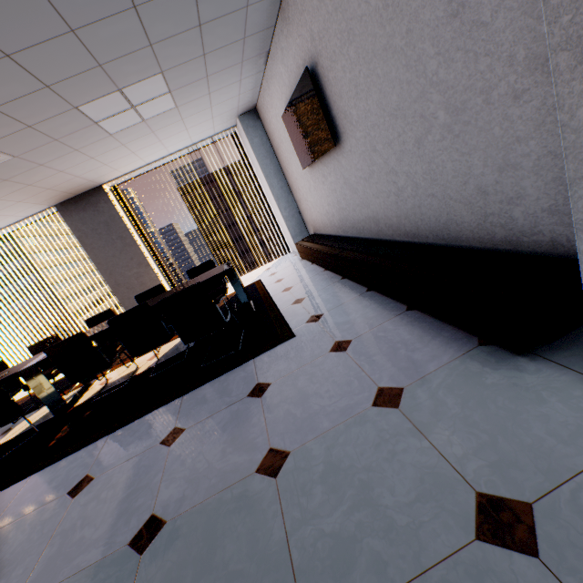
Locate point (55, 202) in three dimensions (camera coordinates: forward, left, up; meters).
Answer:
(5.65, 4.58, 1.72)

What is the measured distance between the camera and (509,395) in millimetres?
1383

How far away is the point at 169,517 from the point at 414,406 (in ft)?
4.77

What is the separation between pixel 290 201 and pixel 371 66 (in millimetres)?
4056

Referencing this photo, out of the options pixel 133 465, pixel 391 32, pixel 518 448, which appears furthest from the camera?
pixel 133 465

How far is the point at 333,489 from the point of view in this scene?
1337 mm

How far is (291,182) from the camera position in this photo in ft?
19.1

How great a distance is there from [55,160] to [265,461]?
4804mm

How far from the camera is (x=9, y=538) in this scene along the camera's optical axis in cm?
200

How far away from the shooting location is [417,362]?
1854 millimetres

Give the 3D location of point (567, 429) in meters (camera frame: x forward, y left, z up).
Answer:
(1.15, -1.09, -0.54)

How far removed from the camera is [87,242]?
19.8 ft

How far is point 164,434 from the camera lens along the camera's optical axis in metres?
2.34

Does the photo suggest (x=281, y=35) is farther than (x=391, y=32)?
Yes

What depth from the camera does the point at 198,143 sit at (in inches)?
239

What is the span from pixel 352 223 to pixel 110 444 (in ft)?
11.9

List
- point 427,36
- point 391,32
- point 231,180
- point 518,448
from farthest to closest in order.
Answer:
point 231,180 > point 391,32 > point 427,36 > point 518,448

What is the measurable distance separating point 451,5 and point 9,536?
4.24 meters

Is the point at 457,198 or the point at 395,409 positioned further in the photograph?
the point at 457,198

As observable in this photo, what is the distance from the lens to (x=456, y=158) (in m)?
1.91

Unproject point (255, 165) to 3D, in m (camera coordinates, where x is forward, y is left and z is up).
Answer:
(6.32, 0.78, 2.74)

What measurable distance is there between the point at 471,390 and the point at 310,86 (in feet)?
10.6

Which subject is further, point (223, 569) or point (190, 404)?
point (190, 404)
